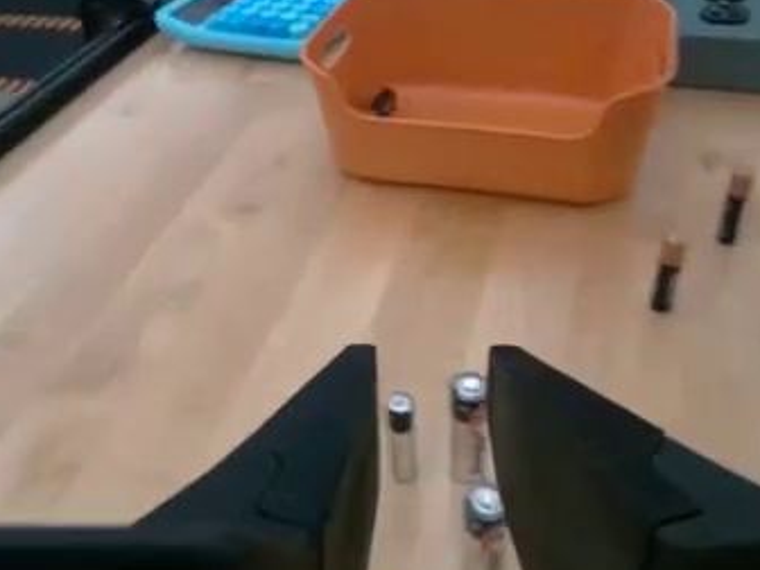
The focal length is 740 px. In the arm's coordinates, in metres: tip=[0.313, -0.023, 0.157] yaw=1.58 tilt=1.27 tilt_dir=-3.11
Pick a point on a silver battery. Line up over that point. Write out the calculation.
Silver battery: pixel (469, 385)
Where the gripper would land: below the picture
Offset right in the picture ≈ 0.015 m
Offset up in the picture ≈ 0.108 m
Picture right, in the arm's axes = (cos(yaw), sin(yaw)) = (cos(1.58), sin(1.58)) = (-0.009, 1.000)
Picture up, in the arm's axes = (-sin(yaw), cos(yaw)) = (-1.000, -0.009)
Move = offset right × picture right + offset up × picture up = 0.015 × (-0.009, 1.000) + 0.108 × (-1.000, -0.009) = (-0.108, 0.014) m
New position = tip + move = (0.313, -0.023) + (-0.108, 0.014) = (0.205, -0.009) m
Length of the move = √((-0.108)² + 0.014²) = 0.109 m
Lined up before moving (within 0.02 m)? 0.109 ≥ 0.02, so no
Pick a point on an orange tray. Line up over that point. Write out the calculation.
Orange tray: pixel (523, 68)
Where the gripper would land: below the picture
Offset right in the picture ≈ 0.080 m
Offset up in the picture ≈ 0.402 m
Picture right, in the arm's axes = (cos(yaw), sin(yaw)) = (cos(1.58), sin(1.58)) = (-0.009, 1.000)
Picture up, in the arm's axes = (-sin(yaw), cos(yaw)) = (-1.000, -0.009)
Move = offset right × picture right + offset up × picture up = 0.080 × (-0.009, 1.000) + 0.402 × (-1.000, -0.009) = (-0.403, 0.076) m
New position = tip + move = (0.313, -0.023) + (-0.403, 0.076) = (-0.090, 0.053) m
Length of the move = √((-0.403)² + 0.076²) = 0.410 m
Lined up before moving (within 0.02 m)? 0.410 ≥ 0.02, so no
